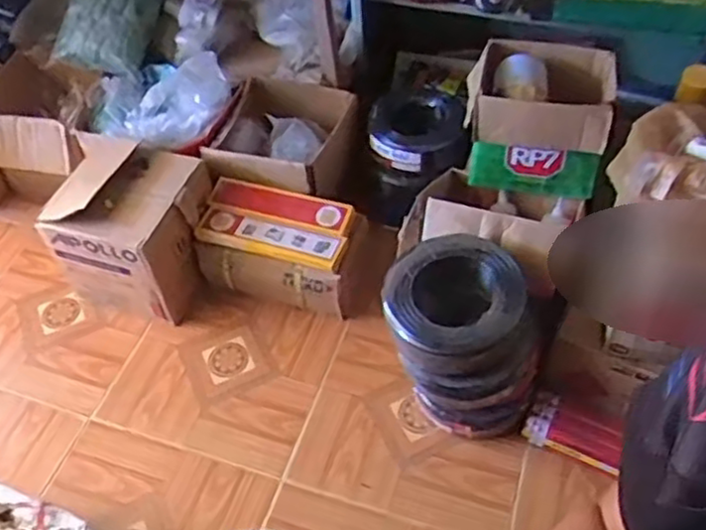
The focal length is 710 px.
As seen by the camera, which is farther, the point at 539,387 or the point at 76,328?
the point at 76,328

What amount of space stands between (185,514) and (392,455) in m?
0.37

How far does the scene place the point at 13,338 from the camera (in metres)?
1.50

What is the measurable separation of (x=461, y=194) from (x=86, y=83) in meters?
0.94

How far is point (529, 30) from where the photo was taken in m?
1.60

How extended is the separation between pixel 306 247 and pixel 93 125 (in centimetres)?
58.2

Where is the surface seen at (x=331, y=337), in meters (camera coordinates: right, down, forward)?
(-0.043, 0.148, 1.443)

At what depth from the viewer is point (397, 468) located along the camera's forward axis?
4.106 ft

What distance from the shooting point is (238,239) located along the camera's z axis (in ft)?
4.61

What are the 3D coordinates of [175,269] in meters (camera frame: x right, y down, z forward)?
(-0.358, 0.009, 1.426)

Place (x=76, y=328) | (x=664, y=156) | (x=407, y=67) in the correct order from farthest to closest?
(x=407, y=67), (x=76, y=328), (x=664, y=156)

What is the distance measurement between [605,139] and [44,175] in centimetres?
124.4

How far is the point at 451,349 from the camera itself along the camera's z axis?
106.5cm

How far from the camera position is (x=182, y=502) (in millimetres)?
1243

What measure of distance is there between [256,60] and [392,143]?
471 millimetres

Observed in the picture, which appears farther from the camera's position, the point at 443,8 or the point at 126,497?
the point at 443,8

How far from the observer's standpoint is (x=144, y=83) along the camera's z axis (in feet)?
5.43

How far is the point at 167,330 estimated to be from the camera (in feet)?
4.82

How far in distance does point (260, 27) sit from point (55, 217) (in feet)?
2.19

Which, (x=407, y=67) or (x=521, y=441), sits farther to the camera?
(x=407, y=67)

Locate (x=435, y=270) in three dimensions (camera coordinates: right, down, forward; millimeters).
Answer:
(136, 9, 1164)

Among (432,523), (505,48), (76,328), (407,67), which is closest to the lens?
(432,523)

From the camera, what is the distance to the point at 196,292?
148.8cm
